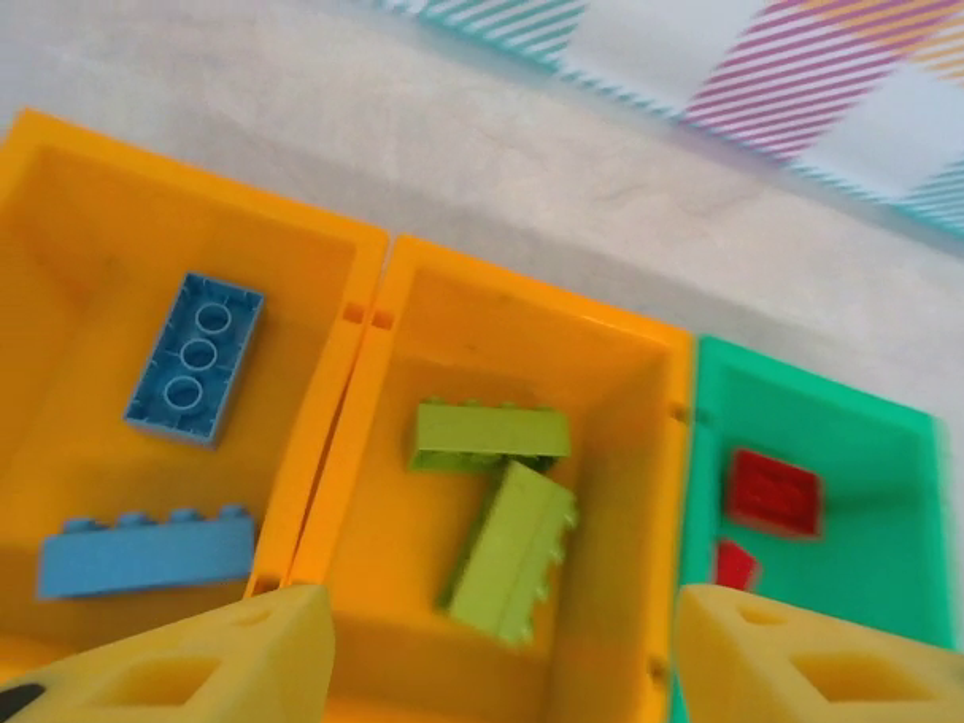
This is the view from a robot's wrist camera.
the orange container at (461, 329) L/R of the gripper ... left
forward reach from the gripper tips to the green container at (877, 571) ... 13.3 cm
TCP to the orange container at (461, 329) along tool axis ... 16.5 cm
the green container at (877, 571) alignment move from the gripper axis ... right 16.1 cm, down 11.5 cm
